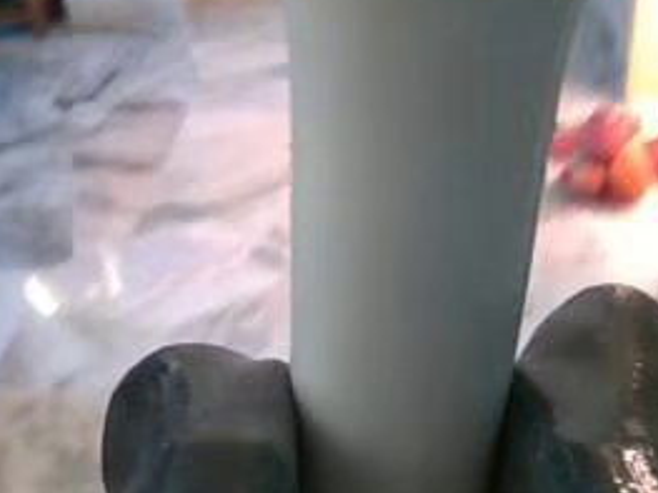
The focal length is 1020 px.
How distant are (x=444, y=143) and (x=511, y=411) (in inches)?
1.16

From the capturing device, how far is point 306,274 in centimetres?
8.6

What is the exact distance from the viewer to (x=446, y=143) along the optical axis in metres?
0.075

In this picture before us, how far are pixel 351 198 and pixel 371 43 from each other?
13 millimetres

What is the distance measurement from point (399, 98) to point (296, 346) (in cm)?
2.8

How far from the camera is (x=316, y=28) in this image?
0.072 meters

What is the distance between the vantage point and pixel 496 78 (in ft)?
0.240

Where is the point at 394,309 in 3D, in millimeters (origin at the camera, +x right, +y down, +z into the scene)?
(5, 5, 83)

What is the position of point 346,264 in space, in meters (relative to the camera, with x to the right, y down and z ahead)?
(0.001, 0.001, 0.082)

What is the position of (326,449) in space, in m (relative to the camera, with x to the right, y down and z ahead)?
(0.000, 0.018, 0.088)

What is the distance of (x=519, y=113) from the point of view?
77mm

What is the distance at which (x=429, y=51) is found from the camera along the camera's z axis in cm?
7.0

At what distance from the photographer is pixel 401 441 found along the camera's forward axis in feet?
0.287

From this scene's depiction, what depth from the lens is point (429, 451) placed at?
0.290ft

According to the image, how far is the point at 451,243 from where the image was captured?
81 mm
